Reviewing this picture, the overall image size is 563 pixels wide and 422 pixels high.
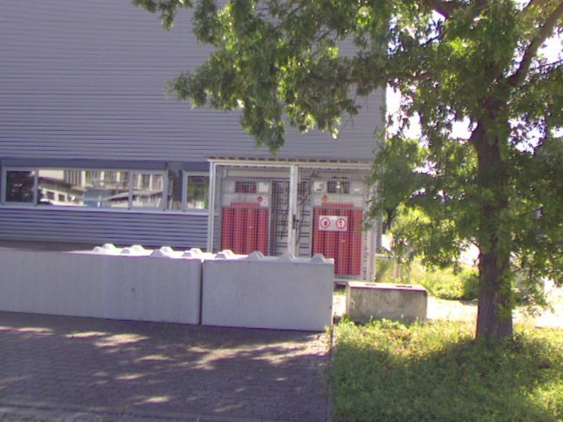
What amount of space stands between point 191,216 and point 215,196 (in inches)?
261

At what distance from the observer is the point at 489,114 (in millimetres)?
7411

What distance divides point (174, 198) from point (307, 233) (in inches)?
308

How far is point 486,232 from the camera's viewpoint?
715cm

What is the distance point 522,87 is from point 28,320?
20.2ft

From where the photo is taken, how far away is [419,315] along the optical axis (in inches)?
368

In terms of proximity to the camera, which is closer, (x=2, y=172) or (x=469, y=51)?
(x=469, y=51)

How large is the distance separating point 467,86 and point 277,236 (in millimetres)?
7967

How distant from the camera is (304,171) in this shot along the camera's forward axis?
573 inches

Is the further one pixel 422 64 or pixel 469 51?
pixel 422 64

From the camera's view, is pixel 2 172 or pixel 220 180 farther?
pixel 2 172

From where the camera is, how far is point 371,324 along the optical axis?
8800 millimetres

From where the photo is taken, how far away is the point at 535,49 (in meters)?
7.54

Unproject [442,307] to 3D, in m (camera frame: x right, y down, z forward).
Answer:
(2.15, 1.24, 10.05)

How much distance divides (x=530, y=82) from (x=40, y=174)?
20.5 meters

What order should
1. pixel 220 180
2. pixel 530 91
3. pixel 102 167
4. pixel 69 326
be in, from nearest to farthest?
pixel 530 91
pixel 69 326
pixel 220 180
pixel 102 167

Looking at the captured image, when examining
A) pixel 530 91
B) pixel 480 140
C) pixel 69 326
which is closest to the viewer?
pixel 530 91

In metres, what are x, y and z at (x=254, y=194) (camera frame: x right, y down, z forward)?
(-0.50, -0.30, 13.53)

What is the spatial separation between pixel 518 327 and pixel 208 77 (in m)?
4.53

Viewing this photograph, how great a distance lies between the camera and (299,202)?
1428 cm

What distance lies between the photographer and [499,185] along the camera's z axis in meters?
7.20

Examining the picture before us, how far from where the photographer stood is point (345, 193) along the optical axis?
1336 cm

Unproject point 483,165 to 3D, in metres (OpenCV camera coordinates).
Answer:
(2.00, -0.43, 7.46)
